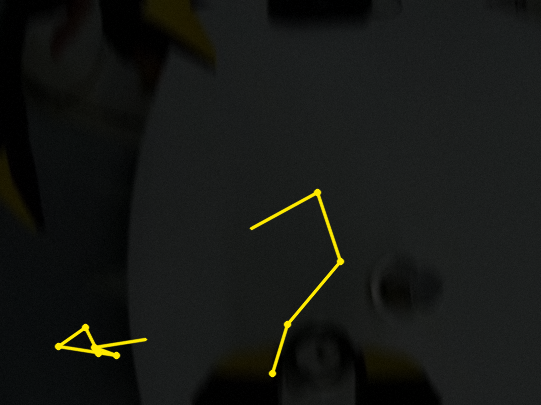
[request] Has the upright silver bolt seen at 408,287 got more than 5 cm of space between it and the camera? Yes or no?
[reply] yes
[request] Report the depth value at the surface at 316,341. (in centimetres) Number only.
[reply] 15.6
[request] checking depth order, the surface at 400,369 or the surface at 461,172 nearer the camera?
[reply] surface at 400,369
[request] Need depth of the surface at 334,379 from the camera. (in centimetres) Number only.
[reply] 11.2
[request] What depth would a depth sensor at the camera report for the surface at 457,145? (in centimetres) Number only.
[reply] 17.5
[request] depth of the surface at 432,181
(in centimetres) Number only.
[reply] 17.1
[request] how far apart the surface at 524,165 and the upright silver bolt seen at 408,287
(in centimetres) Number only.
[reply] 18.3
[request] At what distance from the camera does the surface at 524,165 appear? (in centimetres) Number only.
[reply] 15.6
